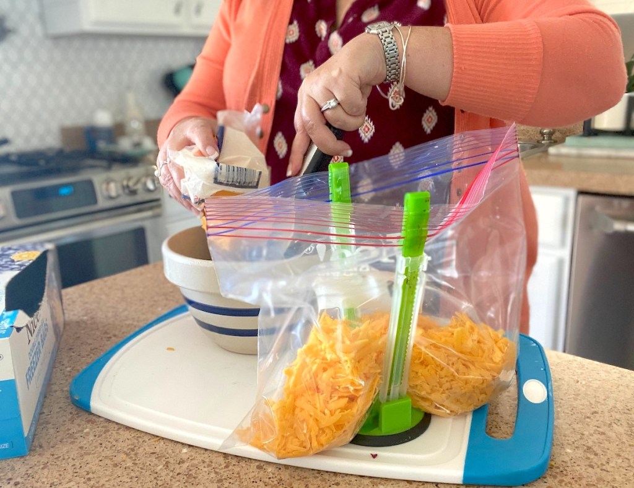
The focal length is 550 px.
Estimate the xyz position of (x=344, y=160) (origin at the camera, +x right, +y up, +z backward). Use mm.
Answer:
(39, 119, -787)

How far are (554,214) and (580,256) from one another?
0.44ft

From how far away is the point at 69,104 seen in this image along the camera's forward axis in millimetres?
2367

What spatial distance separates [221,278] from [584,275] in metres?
1.36

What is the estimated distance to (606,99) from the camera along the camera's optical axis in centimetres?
61

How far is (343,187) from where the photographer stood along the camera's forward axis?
503 millimetres

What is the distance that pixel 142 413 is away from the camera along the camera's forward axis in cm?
52

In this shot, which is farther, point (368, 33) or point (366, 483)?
point (368, 33)

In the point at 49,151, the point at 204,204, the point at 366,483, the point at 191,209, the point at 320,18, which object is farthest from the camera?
the point at 49,151

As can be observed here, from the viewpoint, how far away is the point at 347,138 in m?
0.77

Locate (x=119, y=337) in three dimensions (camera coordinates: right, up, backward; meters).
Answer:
(-0.25, -0.12, -0.71)

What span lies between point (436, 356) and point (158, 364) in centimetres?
32

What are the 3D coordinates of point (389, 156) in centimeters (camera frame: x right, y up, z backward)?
(8, 10, -62)

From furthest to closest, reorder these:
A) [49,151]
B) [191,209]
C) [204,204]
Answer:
[49,151], [191,209], [204,204]

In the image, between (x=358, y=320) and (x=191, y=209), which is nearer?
(x=358, y=320)

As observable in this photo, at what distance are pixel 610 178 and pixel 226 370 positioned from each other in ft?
3.84

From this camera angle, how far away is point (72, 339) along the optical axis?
2.33 ft

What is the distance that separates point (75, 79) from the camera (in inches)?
93.3

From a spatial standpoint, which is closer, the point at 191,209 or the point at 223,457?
the point at 223,457

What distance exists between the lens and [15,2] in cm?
216

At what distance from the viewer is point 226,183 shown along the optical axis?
571 millimetres

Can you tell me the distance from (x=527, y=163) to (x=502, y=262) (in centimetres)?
118

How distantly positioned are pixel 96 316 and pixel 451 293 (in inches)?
20.1
